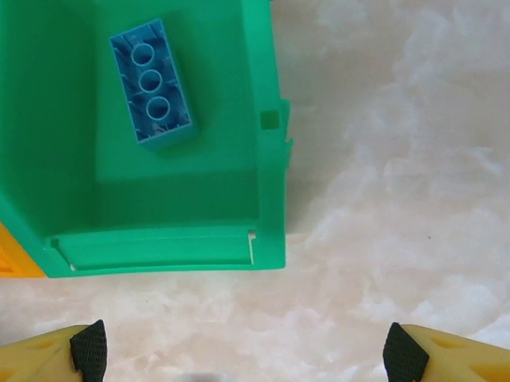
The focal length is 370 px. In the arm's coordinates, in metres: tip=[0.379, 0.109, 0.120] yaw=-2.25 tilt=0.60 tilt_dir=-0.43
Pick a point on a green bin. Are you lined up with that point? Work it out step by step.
Green bin: pixel (167, 247)
Spot straight below the gripper: (276, 294)
Offset right in the picture ~ -0.046 m
Offset up in the picture ~ 0.026 m
Picture right, in the arm's axes = (cos(yaw), sin(yaw)) = (cos(-2.25), sin(-2.25)) = (-0.628, -0.778)
Picture up, in the arm's axes = (-sin(yaw), cos(yaw)) = (0.778, -0.628)
Move = offset right * picture right + offset up * picture up = -0.046 * (-0.628, -0.778) + 0.026 * (0.778, -0.628) = (0.049, 0.019) m
New position = tip + move = (0.379, 0.109) + (0.049, 0.019) = (0.428, 0.128) m
Length of the move = sqrt(0.049**2 + 0.019**2) = 0.053 m
Lined up (within 0.02 m)? 0.053 >= 0.02, so no
